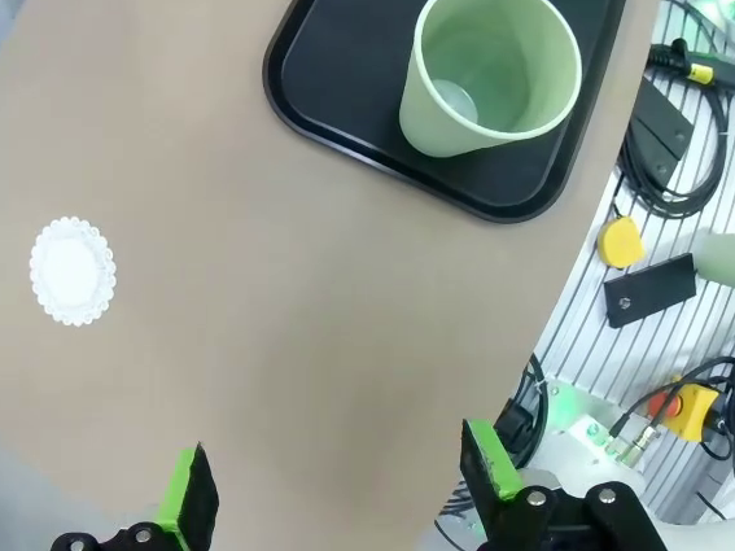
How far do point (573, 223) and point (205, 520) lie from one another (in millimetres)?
368

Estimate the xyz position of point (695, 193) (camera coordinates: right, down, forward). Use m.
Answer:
(0.448, -0.110, 0.527)

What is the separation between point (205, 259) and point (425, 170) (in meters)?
0.19

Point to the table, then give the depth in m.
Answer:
(301, 316), 0.377 m

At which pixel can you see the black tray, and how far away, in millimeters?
(338, 68), 350 millimeters

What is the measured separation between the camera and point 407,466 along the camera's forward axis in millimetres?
400

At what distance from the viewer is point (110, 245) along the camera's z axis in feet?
1.17

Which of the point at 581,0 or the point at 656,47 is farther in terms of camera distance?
the point at 656,47

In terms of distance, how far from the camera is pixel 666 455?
58.4 centimetres

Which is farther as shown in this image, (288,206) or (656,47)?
(656,47)

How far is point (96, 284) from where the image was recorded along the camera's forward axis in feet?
1.18

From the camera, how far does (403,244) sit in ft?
1.23

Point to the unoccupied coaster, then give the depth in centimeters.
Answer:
(74,270), 35.6 centimeters

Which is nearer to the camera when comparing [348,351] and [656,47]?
[348,351]

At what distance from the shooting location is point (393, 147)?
1.185 ft

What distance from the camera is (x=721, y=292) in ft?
1.82

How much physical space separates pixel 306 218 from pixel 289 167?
1.67 inches

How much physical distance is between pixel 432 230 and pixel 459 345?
9.9cm

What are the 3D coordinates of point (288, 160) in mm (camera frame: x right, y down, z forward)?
(-62, -91, 361)

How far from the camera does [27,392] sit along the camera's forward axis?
1.200 ft
